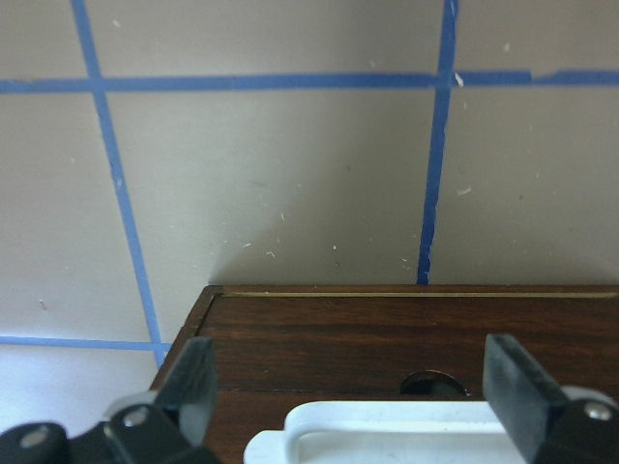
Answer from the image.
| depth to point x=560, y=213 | 0.392 m |
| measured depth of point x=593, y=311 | 0.391 m |
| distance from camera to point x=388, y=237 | 0.411 m |
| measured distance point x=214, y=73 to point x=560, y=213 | 0.315 m |
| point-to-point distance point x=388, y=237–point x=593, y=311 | 0.188 m |
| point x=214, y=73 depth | 0.360 m |
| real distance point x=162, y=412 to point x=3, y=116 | 0.393 m |
